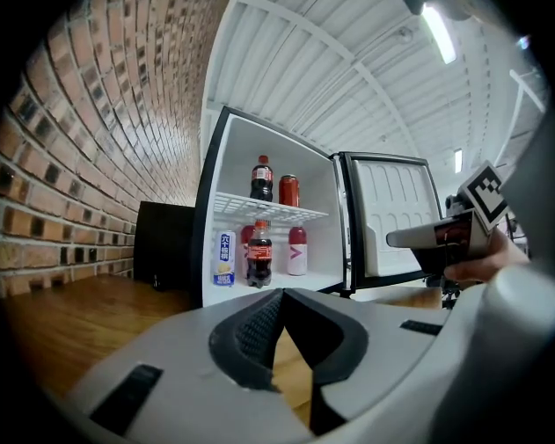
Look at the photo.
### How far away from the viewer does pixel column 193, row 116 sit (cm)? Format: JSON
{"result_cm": 98.6}

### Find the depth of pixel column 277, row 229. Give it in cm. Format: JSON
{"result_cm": 51.2}

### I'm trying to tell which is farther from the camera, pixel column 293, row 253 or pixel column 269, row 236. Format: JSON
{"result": "pixel column 269, row 236"}

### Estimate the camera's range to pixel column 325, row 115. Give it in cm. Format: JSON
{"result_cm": 154.6}

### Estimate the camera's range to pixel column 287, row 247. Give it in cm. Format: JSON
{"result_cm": 52.1}

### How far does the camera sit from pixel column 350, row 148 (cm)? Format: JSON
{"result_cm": 221.0}

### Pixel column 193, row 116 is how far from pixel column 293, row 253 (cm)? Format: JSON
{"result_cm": 156.4}

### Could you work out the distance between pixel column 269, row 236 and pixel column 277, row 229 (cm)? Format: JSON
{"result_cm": 4.6}

